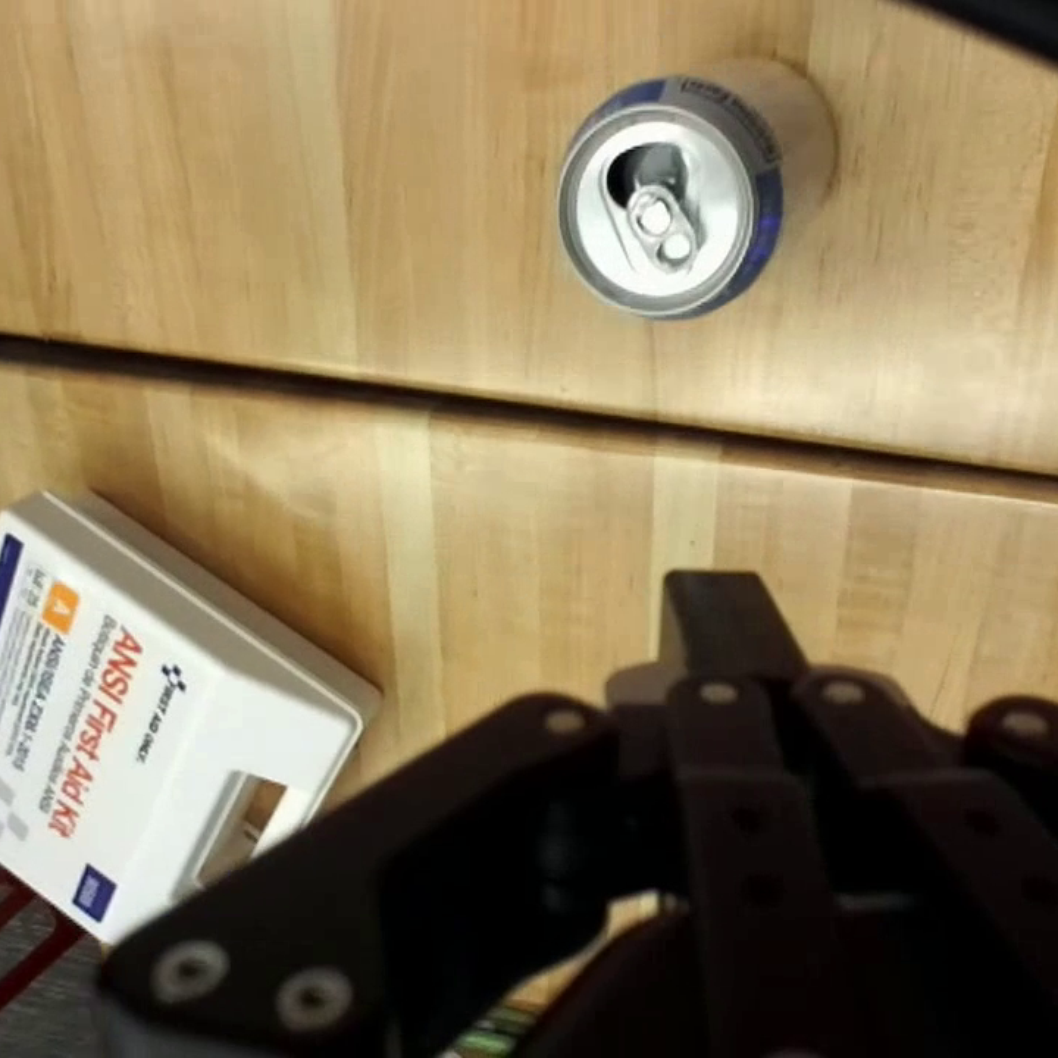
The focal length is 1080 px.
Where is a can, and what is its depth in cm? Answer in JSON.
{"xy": [704, 149], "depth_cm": 27.0}
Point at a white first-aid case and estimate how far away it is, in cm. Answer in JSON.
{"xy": [143, 695], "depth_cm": 53.1}
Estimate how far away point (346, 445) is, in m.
0.504
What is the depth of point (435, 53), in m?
0.412
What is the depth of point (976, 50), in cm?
34.4
